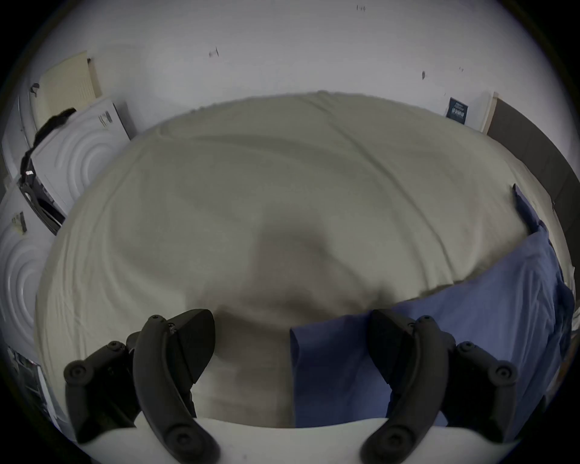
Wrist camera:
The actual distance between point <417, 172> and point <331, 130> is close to 135mm.
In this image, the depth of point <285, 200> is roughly 137mm.
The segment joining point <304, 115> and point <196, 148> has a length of 203mm.
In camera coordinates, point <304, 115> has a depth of 277mm.
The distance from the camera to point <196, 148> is 223mm.
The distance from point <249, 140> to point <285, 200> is 140mm.
